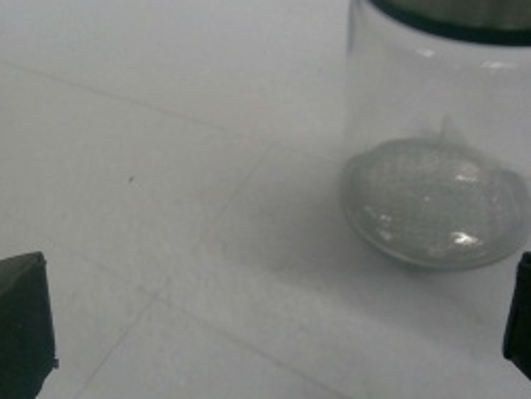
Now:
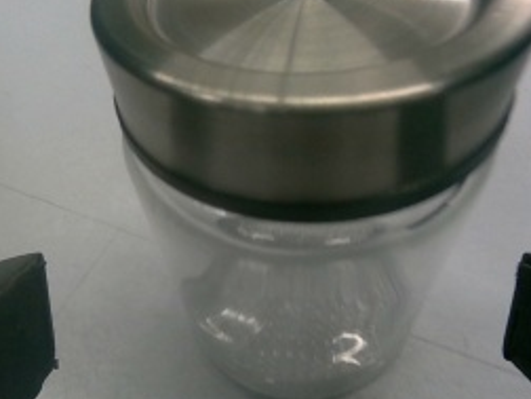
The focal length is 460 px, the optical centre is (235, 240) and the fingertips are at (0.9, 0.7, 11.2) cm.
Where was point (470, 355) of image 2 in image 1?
out of view
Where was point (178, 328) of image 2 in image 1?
[332, 216]
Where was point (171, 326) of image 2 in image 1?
[326, 214]
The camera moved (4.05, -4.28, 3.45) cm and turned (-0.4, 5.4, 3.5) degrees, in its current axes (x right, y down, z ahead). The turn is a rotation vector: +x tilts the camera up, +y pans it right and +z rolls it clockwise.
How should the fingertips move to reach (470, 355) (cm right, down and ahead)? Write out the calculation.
In image 1: out of view, so can't triangulate
Estimated depth ≈ 14.0 cm
Right of the camera = (x - centre x) · depth / focal length = (470 - 235) · 14.0 / 460 = 7.2 cm
Down from the camera = (y - centre y) · depth / focal length = (355 - 240) · 14.0 / 460 = 3.5 cm
From the fingertips = (right, down, depth) - fingertips = (7.2, 3.5, 14.0) - (0.9, 0.7, 11.2) = (6.3, 2.8, 2.8) cm
Is that point where the fingertips would close? no
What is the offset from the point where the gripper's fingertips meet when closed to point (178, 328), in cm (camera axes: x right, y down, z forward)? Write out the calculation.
In image 1: (332, 216)
Lens distortion: small
Corrected for the turn = (332, 216) rotated by (0.4, -5.4, -3.5) degrees = (286, 209)
Disparity in y = 209 - 328 = -119 px
Pixels from centre = 209 - 240 = -31 px
Depth = (focal length · move down - pixels from centre · move ahead) / disparity = (460 · (-4.28) - (-31) · 3.45) / (-119) = (-1968.8 - (-106.95)) / (-119) = -1861.85 / (-119) = 15.6 cm
Right of the camera = (x - centre x) · depth / focal length = (178 - 235) · 15.6 / 460 = -1.9 cm
Down from the camera = (y - centre y) · depth / focal length = (328 - 240) · 15.6 / 460 = 3.0 cm
From the fingertips = (right, down, depth) - fingertips = (-1.9, 3.0, 15.6) - (0.9, 0.7, 11.2) = (-2.8, 2.3, 4.4) cm
Is that point where the fingertips would close? no
